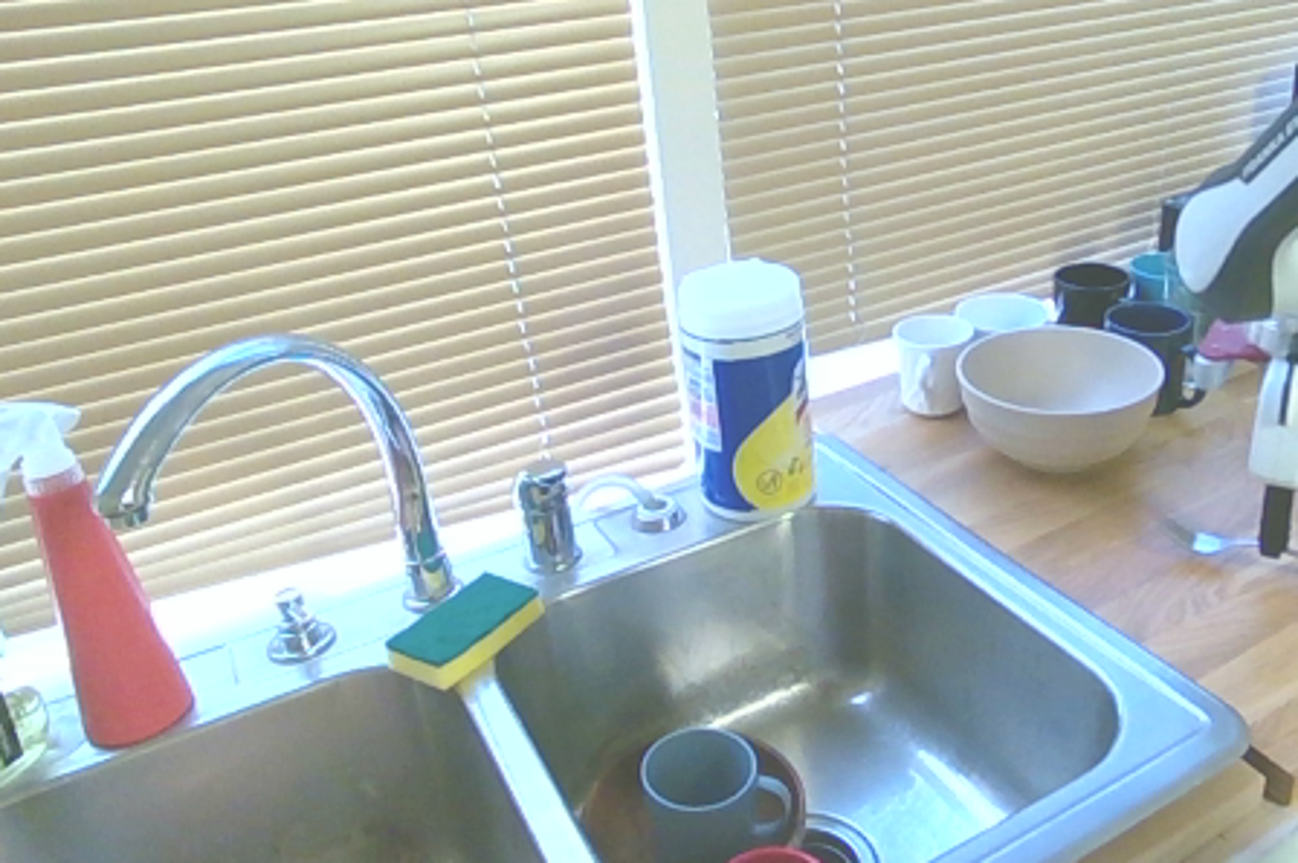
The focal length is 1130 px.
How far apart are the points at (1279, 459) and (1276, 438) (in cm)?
1.4
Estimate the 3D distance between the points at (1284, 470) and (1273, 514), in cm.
11.6
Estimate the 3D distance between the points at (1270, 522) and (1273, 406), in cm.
15.6
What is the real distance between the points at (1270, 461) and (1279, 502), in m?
0.11
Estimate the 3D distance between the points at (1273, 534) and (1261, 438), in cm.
14.5
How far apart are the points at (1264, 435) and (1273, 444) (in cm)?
0.8
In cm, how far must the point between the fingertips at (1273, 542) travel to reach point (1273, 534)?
1.5
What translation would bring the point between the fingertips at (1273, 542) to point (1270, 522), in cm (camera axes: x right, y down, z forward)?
-0.8, -1.8, -1.5
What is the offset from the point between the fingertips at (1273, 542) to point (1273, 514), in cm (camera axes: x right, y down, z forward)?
-0.8, -2.6, -2.0
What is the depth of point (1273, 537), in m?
0.89
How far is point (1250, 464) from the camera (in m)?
0.79
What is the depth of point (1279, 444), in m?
0.77
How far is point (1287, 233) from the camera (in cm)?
64.8
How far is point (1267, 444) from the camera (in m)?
0.78
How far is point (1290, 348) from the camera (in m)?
0.78
